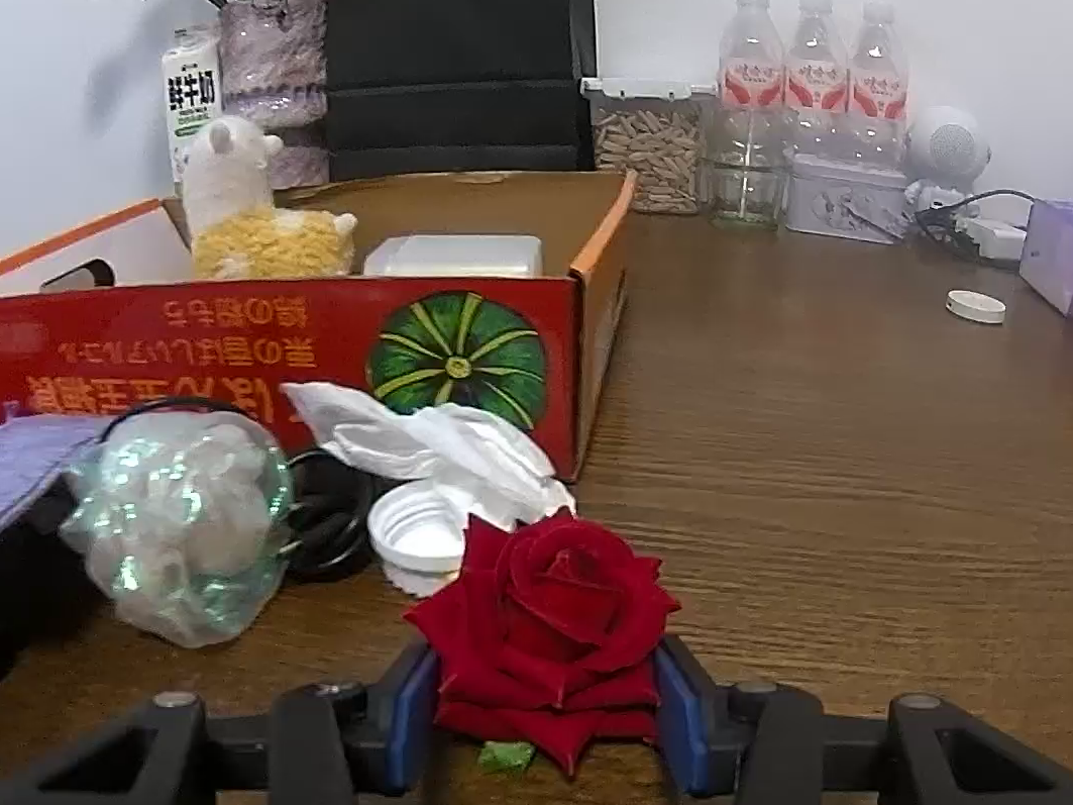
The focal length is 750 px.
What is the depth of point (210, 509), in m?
0.175
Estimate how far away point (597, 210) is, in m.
0.419
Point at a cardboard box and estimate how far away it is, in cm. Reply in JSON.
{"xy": [100, 317], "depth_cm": 24.4}
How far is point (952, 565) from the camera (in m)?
0.210
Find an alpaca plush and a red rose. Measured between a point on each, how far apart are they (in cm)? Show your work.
Alpaca plush: pixel (240, 235), depth: about 39.8 cm
Red rose: pixel (548, 627), depth: about 13.1 cm
Difference across the image: about 24.5 cm
Depth difference = 39.8 - 13.1 = 26.7 cm
Straight-line distance = sqrt(difference across the image^2 + depth difference^2) = sqrt(24.5^2 + 26.7^2) = 36.2 cm
